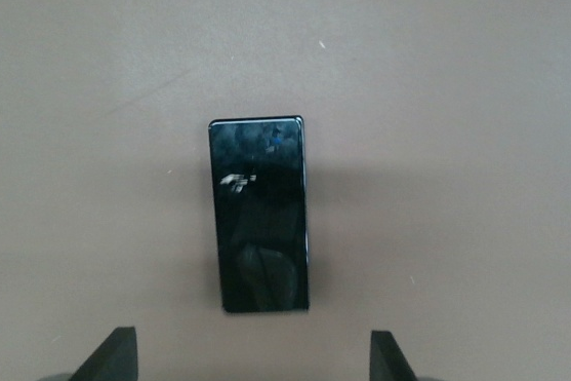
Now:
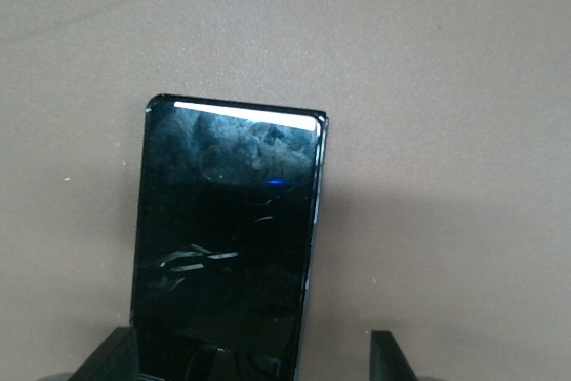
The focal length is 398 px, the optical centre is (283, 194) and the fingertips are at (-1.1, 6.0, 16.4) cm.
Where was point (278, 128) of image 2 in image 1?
[278, 128]
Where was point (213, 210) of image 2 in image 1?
[251, 175]
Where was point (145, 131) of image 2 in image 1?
[209, 140]
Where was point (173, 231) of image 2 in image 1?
[233, 189]
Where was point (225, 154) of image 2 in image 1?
[253, 145]
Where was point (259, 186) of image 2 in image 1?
[273, 159]
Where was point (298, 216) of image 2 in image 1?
[295, 172]
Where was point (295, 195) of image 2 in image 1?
[292, 161]
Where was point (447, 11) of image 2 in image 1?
[358, 49]
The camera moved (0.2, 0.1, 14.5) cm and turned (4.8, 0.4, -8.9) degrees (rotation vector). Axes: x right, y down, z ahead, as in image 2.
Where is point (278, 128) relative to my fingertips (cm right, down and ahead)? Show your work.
In image 1: (278, 128)
Lens distortion: small
Without the rotation = (278, 128) rotated by (-4.8, -0.4, 8.9) degrees = (283, 162)
Shift in y = 162 - 128 = 34 px
Pixels from centre = 162 - 194 = -32 px
Depth = (focal length * move down - pixels from centre * move ahead) / shift = (398 * 0.1 - (-32) * 14.5) / 34 = (39.8 - (-464)) / 34 = 503.8 / 34 = 14.8 cm
Right of the camera = (x - centre x) * depth / focal length = (278 - 283) * 14.8 / 398 = -0.2 cm
Down from the camera = (y - centre y) * depth / focal length = (128 - 194) * 14.8 / 398 = -2.5 cm
From the fingertips = (right, down, depth) - fingertips = (-0.2, -2.5, 14.8) - (-1.1, 6.0, 16.4) = (0.9, -8.5, -1.6) cm
Is that point where the fingertips would close? no
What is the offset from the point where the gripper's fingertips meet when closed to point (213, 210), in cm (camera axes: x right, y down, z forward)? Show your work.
In image 1: (251, 175)
Lens distortion: small
Without the rotation = (251, 175) rotated by (-4.8, -0.4, 8.9) degrees = (249, 203)
Shift in x = 249 - 213 = 36 px
Pixels from centre = 249 - 283 = -34 px
Depth = (focal length * move right - pixels from centre * move ahead) / shift = (398 * 0.2 - (-34) * 14.5) / 36 = (79.6 - (-493)) / 36 = 572.6 / 36 = 15.9 cm
Right of the camera = (x - centre x) * depth / focal length = (213 - 283) * 15.9 / 398 = -2.8 cm
Down from the camera = (y - centre y) * depth / focal length = (210 - 194) * 15.9 / 398 = 0.6 cm
From the fingertips = (right, down, depth) - fingertips = (-2.8, 0.6, 15.9) - (-1.1, 6.0, 16.4) = (-1.7, -5.4, -0.5) cm
Is that point where the fingertips would close? no
